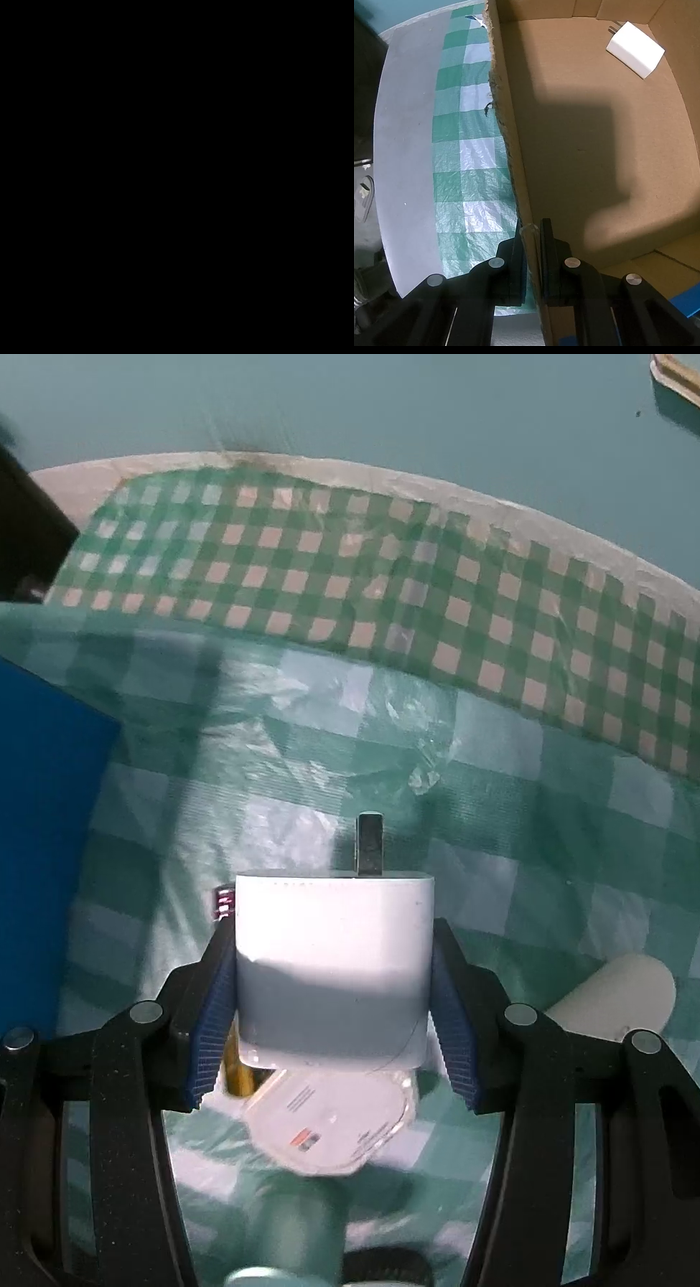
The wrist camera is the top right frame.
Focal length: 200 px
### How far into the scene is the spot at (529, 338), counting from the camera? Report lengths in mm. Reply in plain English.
From where the picture was taken, the spot at (529, 338) is about 173 mm away.

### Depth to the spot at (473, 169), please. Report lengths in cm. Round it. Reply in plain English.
The estimated depth of the spot at (473, 169) from the camera is 18 cm.

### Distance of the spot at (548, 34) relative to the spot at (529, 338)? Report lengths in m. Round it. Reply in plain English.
The spot at (529, 338) and the spot at (548, 34) sit about 0.36 m from each other.

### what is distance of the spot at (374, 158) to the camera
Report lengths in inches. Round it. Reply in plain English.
The camera sees the spot at (374, 158) at a depth of 7 in.

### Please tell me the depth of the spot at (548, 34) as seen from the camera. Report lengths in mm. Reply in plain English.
The camera sees the spot at (548, 34) at a depth of 193 mm.

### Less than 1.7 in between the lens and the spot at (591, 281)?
No

